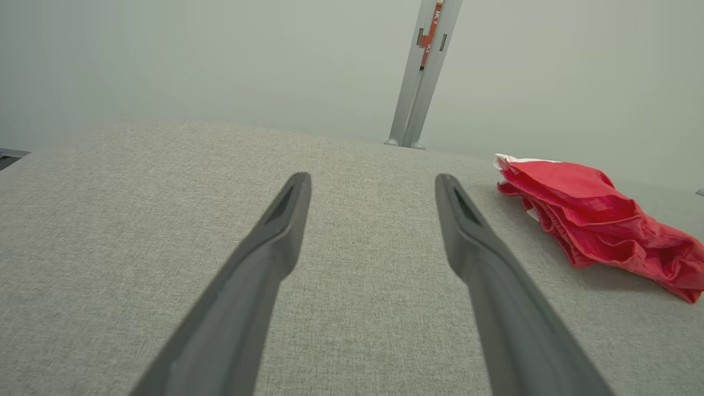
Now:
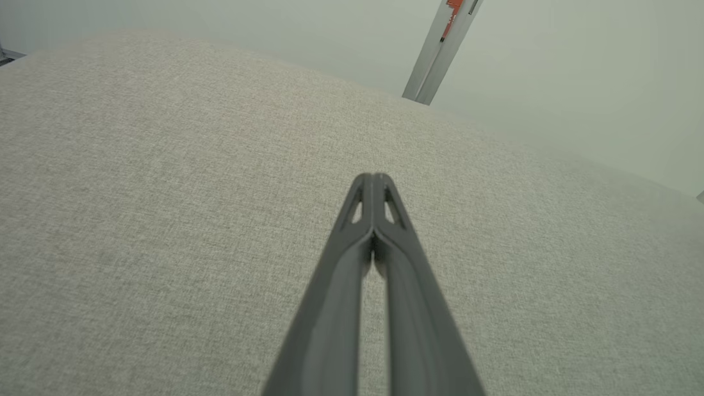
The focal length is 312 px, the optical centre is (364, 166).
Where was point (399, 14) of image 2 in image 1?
[372, 61]
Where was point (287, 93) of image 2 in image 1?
[264, 166]
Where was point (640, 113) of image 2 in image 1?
[629, 115]
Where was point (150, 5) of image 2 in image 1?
[134, 88]
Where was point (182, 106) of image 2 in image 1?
[156, 202]
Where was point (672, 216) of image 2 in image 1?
[681, 224]
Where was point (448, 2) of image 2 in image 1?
[418, 43]
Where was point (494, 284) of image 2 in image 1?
hidden
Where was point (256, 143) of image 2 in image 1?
[232, 230]
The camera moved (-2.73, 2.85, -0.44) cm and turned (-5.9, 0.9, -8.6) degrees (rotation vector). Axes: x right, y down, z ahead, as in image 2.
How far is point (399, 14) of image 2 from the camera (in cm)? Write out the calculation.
Match in image 1: (372, 61)
Lens distortion: small
Corrected for the turn = (372, 61) rotated by (5.9, -0.9, 8.6) degrees = (386, 26)
Shift in x = 386 - 399 = -13 px
Pixels from centre = 386 - 364 = 22 px
Depth = (focal length * move right - pixels from centre * move ahead) / shift = (312 * (-2.73) - 22 * (-0.44)) / (-13) = (-851.76 - (-9.68)) / (-13) = -842.08 / (-13) = 64.8 cm
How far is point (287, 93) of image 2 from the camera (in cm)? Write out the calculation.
Match in image 1: (264, 166)
Lens distortion: small
Corrected for the turn = (264, 166) rotated by (5.9, -0.9, 8.6) degrees = (261, 118)
Shift in x = 261 - 287 = -26 px
Pixels from centre = 261 - 364 = -103 px
Depth = (focal length * move right - pixels from centre * move ahead) / shift = (312 * (-2.73) - (-103) * (-0.44)) / (-26) = (-851.76 - 45.32) / (-26) = -897.08 / (-26) = 34.5 cm
